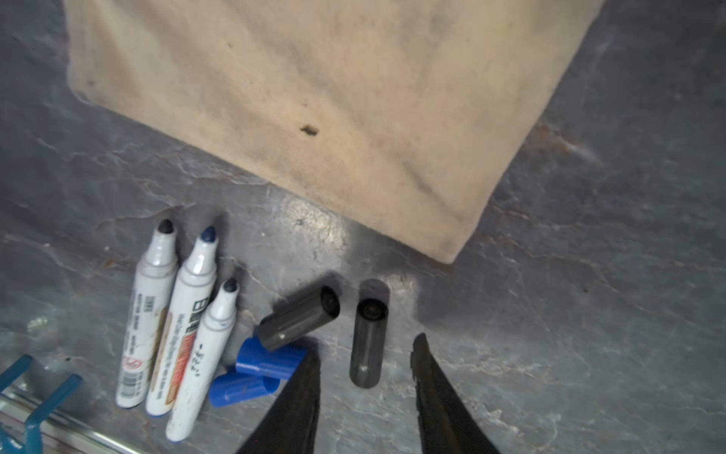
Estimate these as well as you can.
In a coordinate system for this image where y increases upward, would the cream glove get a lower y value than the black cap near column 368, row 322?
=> No.
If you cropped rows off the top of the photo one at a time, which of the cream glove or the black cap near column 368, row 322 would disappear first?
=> The cream glove.
